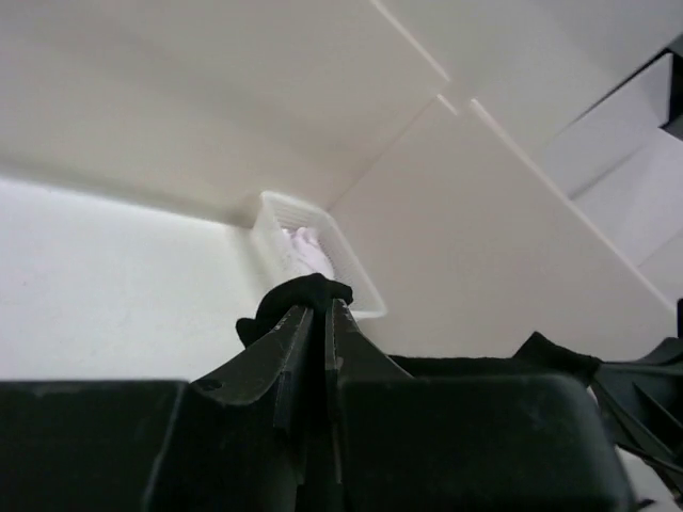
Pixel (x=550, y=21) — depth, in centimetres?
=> 92.4 centimetres
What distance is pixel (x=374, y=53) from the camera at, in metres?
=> 0.784 metres
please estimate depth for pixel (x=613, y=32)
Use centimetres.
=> 105.0 centimetres
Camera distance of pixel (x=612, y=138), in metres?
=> 1.566 metres
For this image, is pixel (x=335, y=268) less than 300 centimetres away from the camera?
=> yes
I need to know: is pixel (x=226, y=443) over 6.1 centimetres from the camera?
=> no
